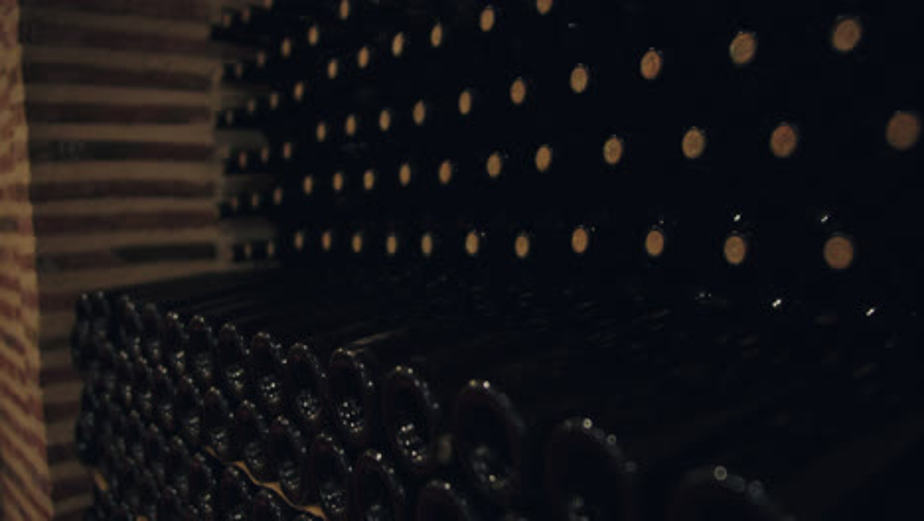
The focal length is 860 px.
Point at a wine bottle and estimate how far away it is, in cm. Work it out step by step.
Position in the image: (291, 460)
Edge pixels: (279, 417), (303, 504)
Apparent span = sqrt((303 - 279)^2 + (504 - 417)^2) = 90 px
Real span ≈ 7.8 cm
Depth = focal length * real span / apparent span = 860 * 7.8 / 90 = 74.5 cm
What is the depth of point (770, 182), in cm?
59.7
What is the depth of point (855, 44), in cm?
51.4
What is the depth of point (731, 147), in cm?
59.8
